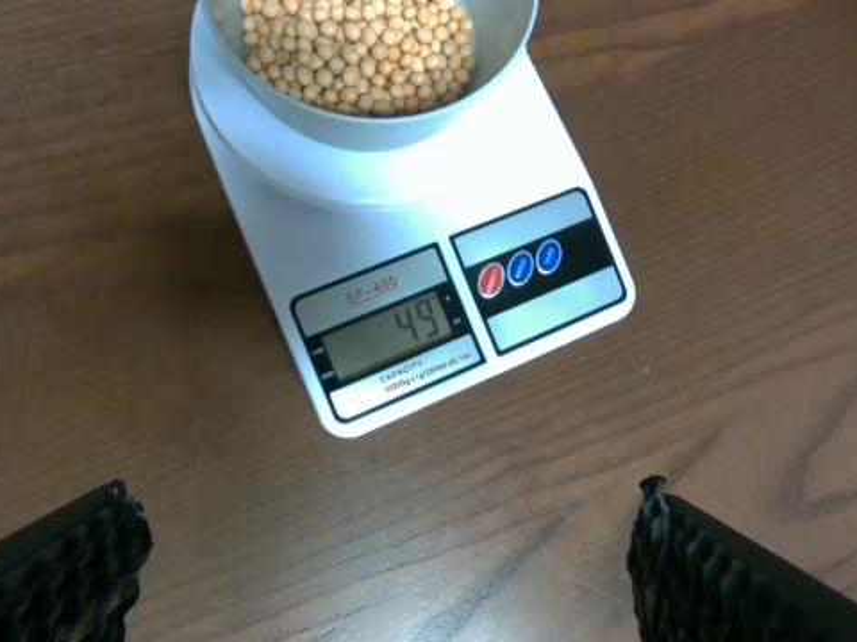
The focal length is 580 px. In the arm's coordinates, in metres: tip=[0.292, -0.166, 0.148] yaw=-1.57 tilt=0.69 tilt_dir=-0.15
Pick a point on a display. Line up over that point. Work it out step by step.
Display: at (402, 329)
Going straight down, the gripper lands at: (345, 483)
Gap right in the picture ≈ 0.021 m
Gap up in the picture ≈ 0.063 m
Picture right, in the arm's axes = (cos(yaw), sin(yaw)) = (cos(-1.57), sin(-1.57)) = (0.001, -1.000)
Picture up, in the arm's axes = (-sin(yaw), cos(yaw)) = (1.000, 0.001)
Move = gap right × picture right + gap up × picture up = 0.021 × (0.001, -1.000) + 0.063 × (1.000, 0.001) = (0.063, -0.021) m
Goal = tip + move = (0.292, -0.166) + (0.063, -0.021) = (0.355, -0.187) m
Length of the move = √(0.063² + (-0.021)²) = 0.066 m
Lined up before moving (within 0.02 m)? 0.066 ≥ 0.02, so no
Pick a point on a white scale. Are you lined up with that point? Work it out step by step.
White scale: at (434, 248)
Going straight down, the gripper lands at: (345, 483)
Gap right in the picture ≈ 0.034 m
Gap up in the picture ≈ 0.097 m
Picture right, in the arm's axes = (cos(yaw), sin(yaw)) = (cos(-1.57), sin(-1.57)) = (0.001, -1.000)
Picture up, in the arm's axes = (-sin(yaw), cos(yaw)) = (1.000, 0.001)
Move = gap right × picture right + gap up × picture up = 0.034 × (0.001, -1.000) + 0.097 × (1.000, 0.001) = (0.097, -0.034) m
Goal = tip + move = (0.292, -0.166) + (0.097, -0.034) = (0.389, -0.200) m
Length of the move = √(0.097² + (-0.034)²) = 0.103 m
Lined up (within 0.02 m)? 0.103 ≥ 0.02, so no
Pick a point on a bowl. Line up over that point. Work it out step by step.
Bowl: at (320, 125)
Going straight down, the gripper lands at: (345, 483)
Gap right in the picture ≈ -0.016 m
Gap up in the picture ≈ 0.120 m
Picture right, in the arm's axes = (cos(yaw), sin(yaw)) = (cos(-1.57), sin(-1.57)) = (0.001, -1.000)
Picture up, in the arm's axes = (-sin(yaw), cos(yaw)) = (1.000, 0.001)
Move = gap right × picture right + gap up × picture up = -0.016 × (0.001, -1.000) + 0.120 × (1.000, 0.001) = (0.120, 0.016) m
Goal = tip + move = (0.292, -0.166) + (0.120, 0.016) = (0.412, -0.150) m
Length of the move = √(0.120² + 0.016²) = 0.121 m
Lined up before moving (within 0.02 m)? 0.121 ≥ 0.02, so no
